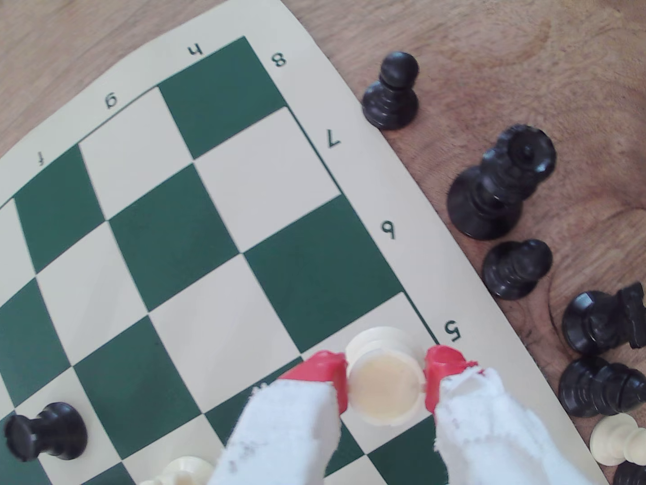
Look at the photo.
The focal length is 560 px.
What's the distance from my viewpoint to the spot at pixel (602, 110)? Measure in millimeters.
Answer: about 179 mm
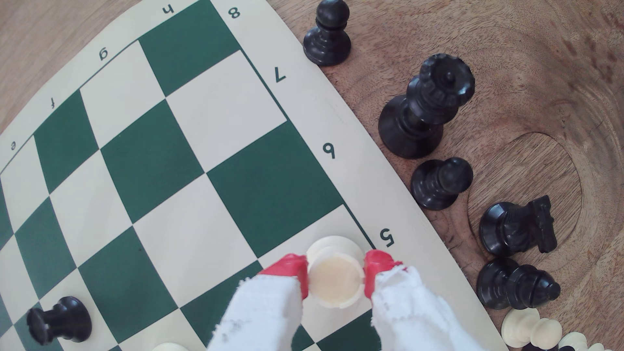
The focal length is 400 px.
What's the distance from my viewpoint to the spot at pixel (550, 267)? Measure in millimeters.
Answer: about 143 mm
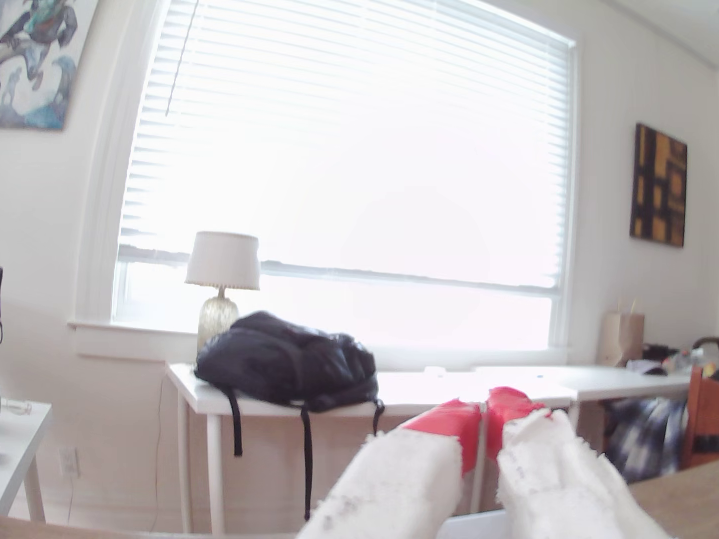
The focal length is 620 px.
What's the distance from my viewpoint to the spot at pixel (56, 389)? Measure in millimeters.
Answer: about 1443 mm
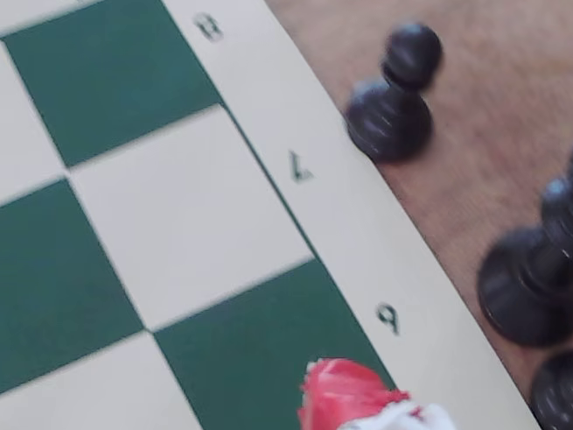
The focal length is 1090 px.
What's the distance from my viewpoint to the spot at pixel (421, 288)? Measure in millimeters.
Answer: about 216 mm
